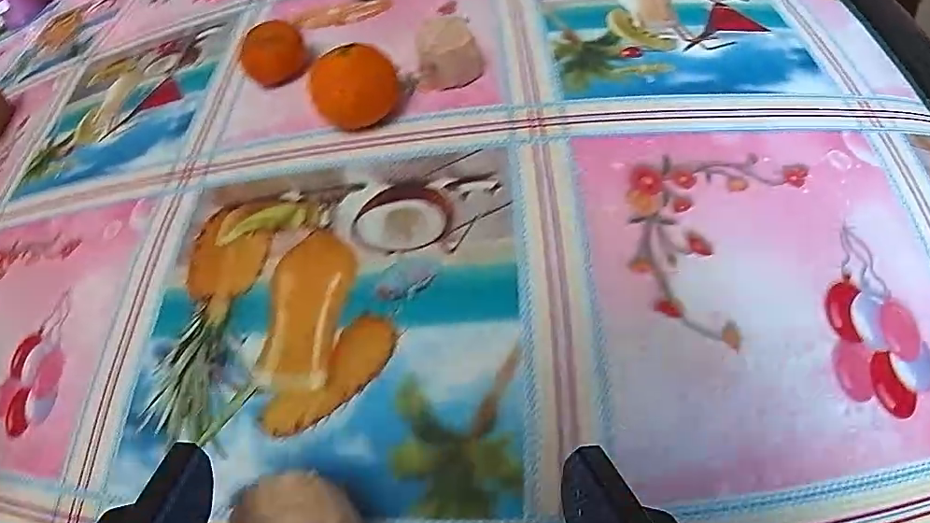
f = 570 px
1. Need depth of the orange at (354, 81) from the camera. Measure in centimetres. No need to be exact. Number only.
20
2. Can I get the width of the orange at (354, 81) in centimetres? No need to be exact. Number only.
3
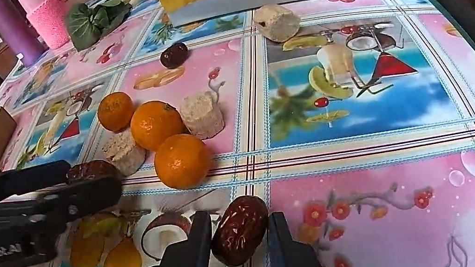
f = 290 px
3. Need depth of the pink knitted jar at (48, 18) from the camera. Measure in centimetres. No need to be exact. Number only.
41
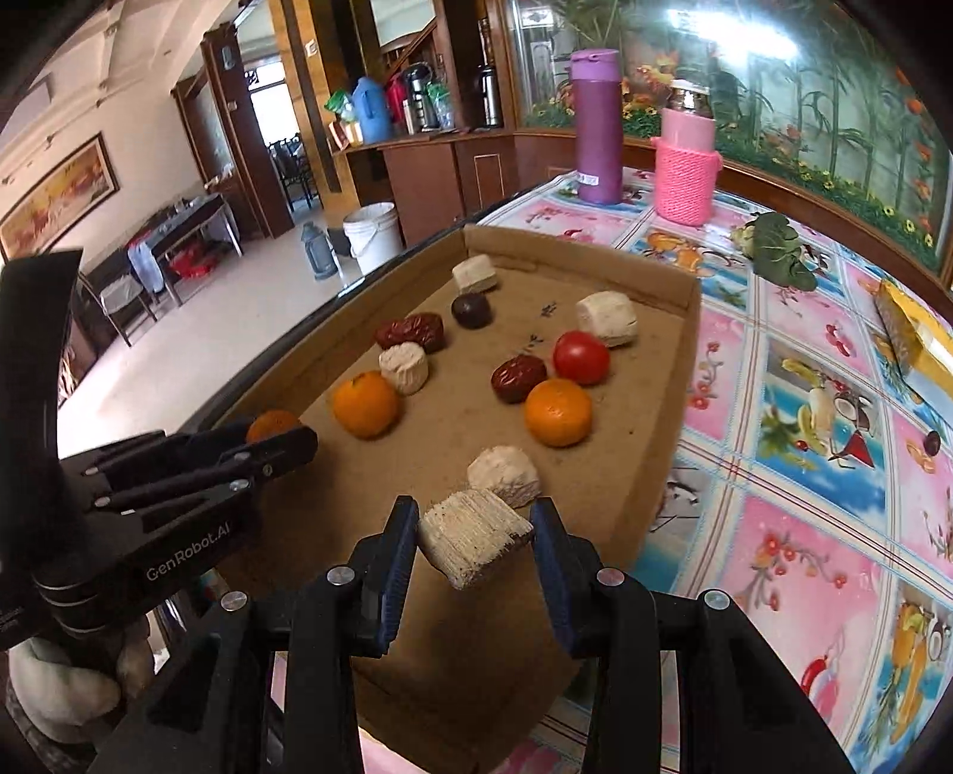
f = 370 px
4. Need depth of the tangerine at (273, 423) from the camera. Measure in centimetres. No need to be exact. Number only.
17
